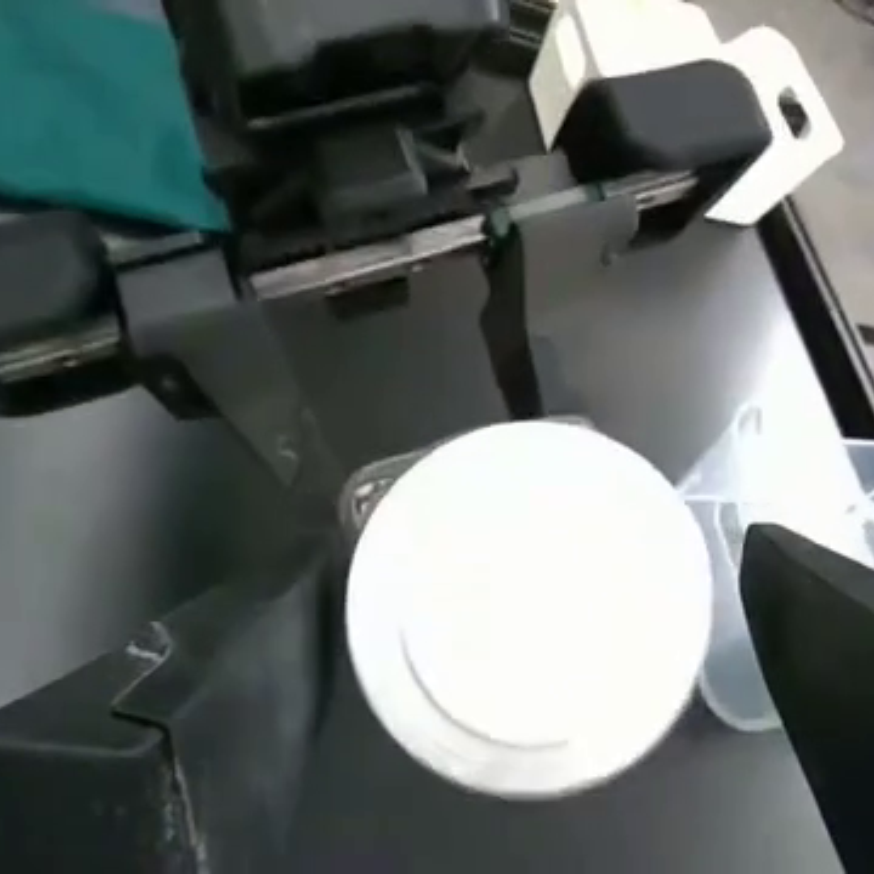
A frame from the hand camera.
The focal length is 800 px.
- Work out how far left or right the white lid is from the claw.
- left by 0.2in
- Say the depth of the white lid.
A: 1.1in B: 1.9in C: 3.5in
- C: 3.5in
